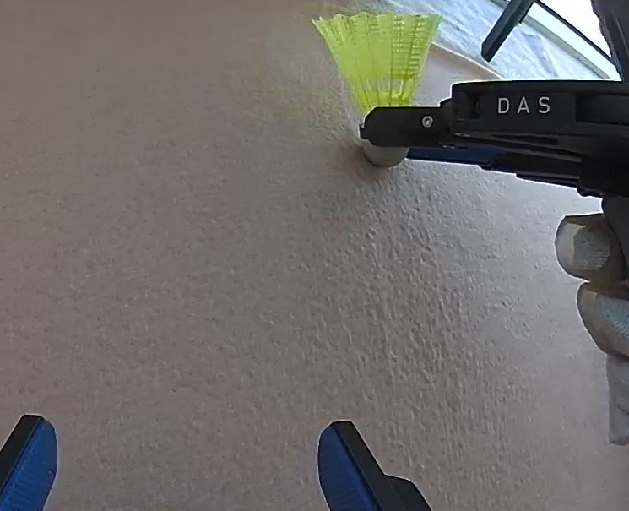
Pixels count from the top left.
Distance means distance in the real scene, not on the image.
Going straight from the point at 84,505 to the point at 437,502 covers 143 mm.
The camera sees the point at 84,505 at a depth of 133 mm.
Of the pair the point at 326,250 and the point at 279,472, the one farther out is the point at 326,250.
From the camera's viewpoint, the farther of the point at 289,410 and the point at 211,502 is the point at 289,410.
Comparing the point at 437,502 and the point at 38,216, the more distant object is the point at 437,502.
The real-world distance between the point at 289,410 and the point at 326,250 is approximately 74 mm.
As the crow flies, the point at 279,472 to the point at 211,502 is 28 mm.
